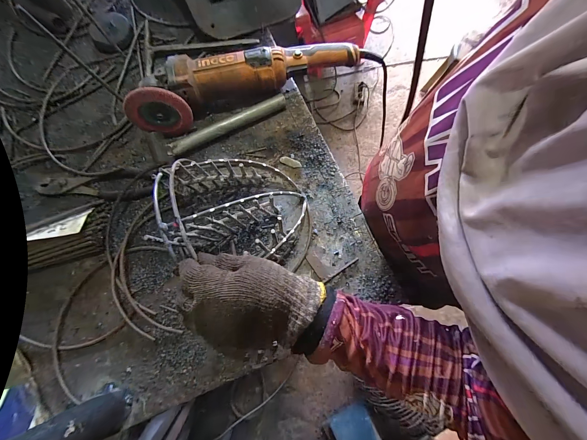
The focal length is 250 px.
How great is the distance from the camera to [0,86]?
0.457 metres

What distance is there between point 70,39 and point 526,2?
711 mm

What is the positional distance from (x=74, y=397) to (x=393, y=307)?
44.5cm

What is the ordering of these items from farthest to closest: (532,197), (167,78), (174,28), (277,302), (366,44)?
(366,44)
(174,28)
(167,78)
(277,302)
(532,197)

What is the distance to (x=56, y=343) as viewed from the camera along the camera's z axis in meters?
0.361

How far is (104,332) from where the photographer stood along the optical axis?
0.363 m

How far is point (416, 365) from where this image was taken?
0.238 m

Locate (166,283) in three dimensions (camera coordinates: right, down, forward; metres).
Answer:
(-0.197, 0.098, 0.384)

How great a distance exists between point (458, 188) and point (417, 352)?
16.4 cm

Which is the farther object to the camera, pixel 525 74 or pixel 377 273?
pixel 377 273

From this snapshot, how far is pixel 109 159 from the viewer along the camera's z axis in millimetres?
437

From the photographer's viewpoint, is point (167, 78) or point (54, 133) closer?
point (167, 78)

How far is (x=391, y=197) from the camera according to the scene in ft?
1.010

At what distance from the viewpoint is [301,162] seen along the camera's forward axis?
1.375ft

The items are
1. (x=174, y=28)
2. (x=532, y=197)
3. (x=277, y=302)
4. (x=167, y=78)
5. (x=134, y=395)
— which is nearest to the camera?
(x=532, y=197)

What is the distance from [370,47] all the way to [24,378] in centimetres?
197.2

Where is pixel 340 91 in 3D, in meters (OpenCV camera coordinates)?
(0.278, -0.757, 1.463)

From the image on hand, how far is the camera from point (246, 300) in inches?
9.05

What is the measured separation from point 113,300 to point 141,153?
24.9 centimetres

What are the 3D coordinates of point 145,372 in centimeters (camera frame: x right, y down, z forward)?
(-20.9, 21.5, 35.1)

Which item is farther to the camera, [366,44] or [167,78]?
[366,44]

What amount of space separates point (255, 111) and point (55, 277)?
41.6 centimetres

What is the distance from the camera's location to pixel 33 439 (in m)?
0.233
